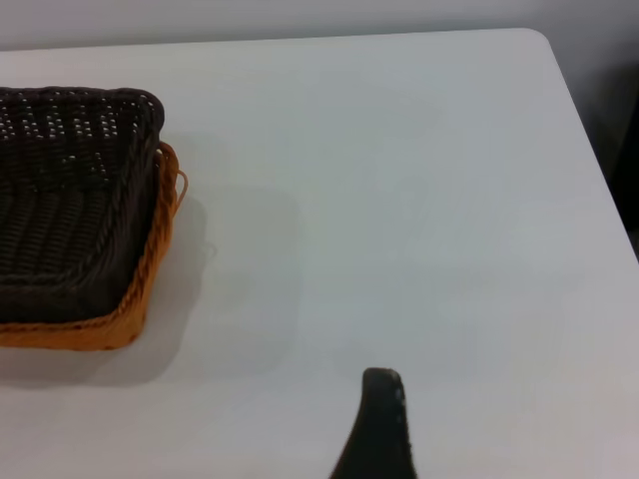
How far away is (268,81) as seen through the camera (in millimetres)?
686

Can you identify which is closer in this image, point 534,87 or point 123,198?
point 123,198

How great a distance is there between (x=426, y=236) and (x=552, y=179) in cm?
14.4

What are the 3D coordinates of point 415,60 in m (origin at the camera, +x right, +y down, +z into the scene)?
(0.116, -0.212, 0.699)

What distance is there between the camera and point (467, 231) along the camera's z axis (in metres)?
0.566

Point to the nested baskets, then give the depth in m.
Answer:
(70, 200), 0.581 m

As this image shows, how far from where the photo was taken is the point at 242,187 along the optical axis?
0.601 meters

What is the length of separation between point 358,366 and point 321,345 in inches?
1.38

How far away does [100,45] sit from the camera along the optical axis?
758 mm

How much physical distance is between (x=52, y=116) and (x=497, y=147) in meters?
0.429

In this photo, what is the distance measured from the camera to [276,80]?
68.6 centimetres

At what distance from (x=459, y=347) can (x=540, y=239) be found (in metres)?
0.138

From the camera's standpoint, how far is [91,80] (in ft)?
2.273

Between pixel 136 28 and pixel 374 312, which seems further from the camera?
pixel 136 28

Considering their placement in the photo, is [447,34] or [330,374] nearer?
[330,374]

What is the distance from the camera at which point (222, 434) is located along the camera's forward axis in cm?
46.6

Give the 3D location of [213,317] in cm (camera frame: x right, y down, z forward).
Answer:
(-8.7, 6.3, 52.2)

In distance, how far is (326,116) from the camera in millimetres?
653
